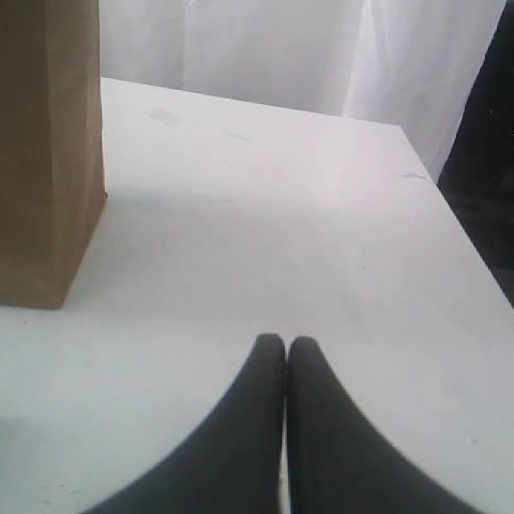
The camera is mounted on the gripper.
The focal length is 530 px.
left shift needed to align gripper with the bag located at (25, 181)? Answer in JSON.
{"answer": true}
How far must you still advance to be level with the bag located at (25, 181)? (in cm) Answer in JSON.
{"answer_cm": 20}
